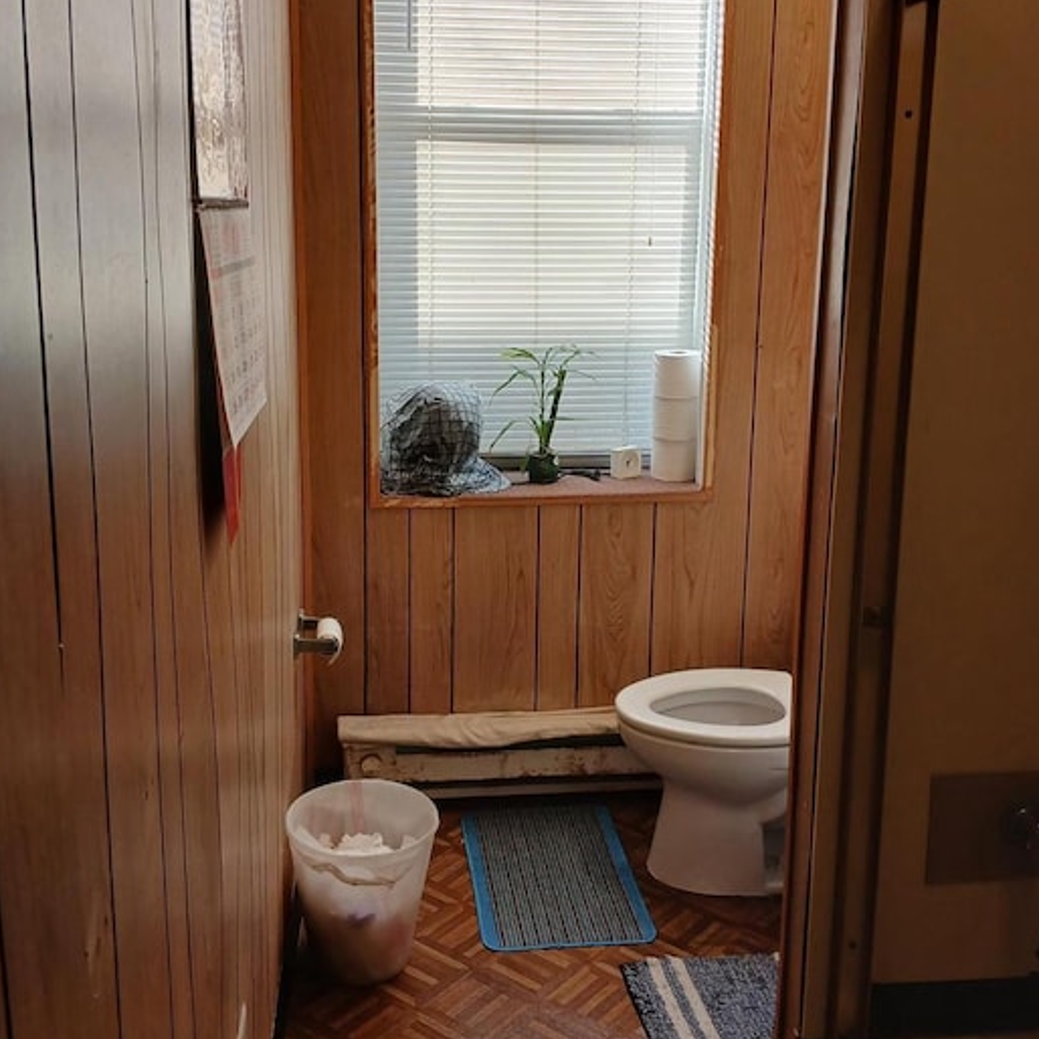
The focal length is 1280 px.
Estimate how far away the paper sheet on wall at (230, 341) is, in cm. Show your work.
Edges: (212, 206), (240, 445)
True span ≈ 27.8 cm
Span in pixels = √((240 - 212)² + (445 - 206)²) = 241 px
Distance from the camera = focal length × true span / span in pixels = 1280 × 27.8 / 241 = 147.7 cm
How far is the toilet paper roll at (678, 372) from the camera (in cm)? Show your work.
Edges: (677, 350), (677, 400)
True span ≈ 12.9 cm
Span in pixels = 400 - 350 = 50 px
Distance from the camera = focal length × true span / span in pixels = 1280 × 12.9 / 50 = 330.2 cm
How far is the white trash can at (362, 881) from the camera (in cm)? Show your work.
Edges: (361, 779), (361, 984)
True span ≈ 39.2 cm
Span in pixels = 984 - 779 = 205 px
Distance from the camera = focal length × true span / span in pixels = 1280 × 39.2 / 205 = 244.8 cm
